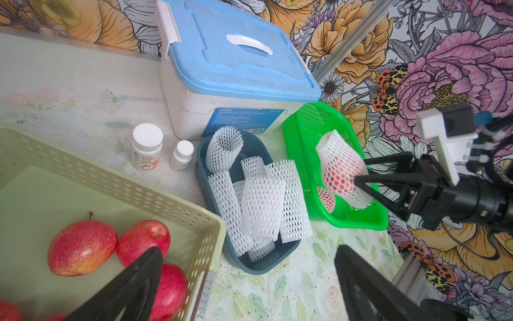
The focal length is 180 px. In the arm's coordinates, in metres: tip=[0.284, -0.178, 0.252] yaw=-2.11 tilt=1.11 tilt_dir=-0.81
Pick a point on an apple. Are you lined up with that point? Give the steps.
Apple: at (82, 246)
Spot straight below the gripper: (181, 270)
Gap right in the picture ~ -0.113 m
Gap up in the picture ~ 0.020 m
Picture right, in the arm's axes = (cos(yaw), sin(yaw)) = (cos(-2.11), sin(-2.11)) = (-0.513, -0.858)
Picture up, in the arm's axes = (-sin(yaw), cos(yaw)) = (0.858, -0.513)
Move = gap right * picture right + gap up * picture up = -0.113 * (-0.513, -0.858) + 0.020 * (0.858, -0.513) = (0.075, 0.087) m
New position = tip + move = (0.284, -0.178) + (0.075, 0.087) = (0.359, -0.091) m
Length of the move = sqrt(0.075**2 + 0.087**2) = 0.115 m
Lined up (within 0.02 m)? 0.115 >= 0.02, so no
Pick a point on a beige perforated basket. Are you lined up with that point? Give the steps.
Beige perforated basket: at (56, 185)
Spot straight below the gripper: (181, 270)
Gap right in the picture ~ -0.184 m
Gap up in the picture ~ 0.096 m
Picture right, in the arm's axes = (cos(yaw), sin(yaw)) = (cos(-2.11), sin(-2.11)) = (-0.513, -0.858)
Picture up, in the arm's axes = (-sin(yaw), cos(yaw)) = (0.858, -0.513)
Move = gap right * picture right + gap up * picture up = -0.184 * (-0.513, -0.858) + 0.096 * (0.858, -0.513) = (0.177, 0.109) m
New position = tip + move = (0.284, -0.178) + (0.177, 0.109) = (0.461, -0.069) m
Length of the move = sqrt(0.177**2 + 0.109**2) = 0.208 m
Lined up (within 0.02 m)? 0.208 >= 0.02, so no
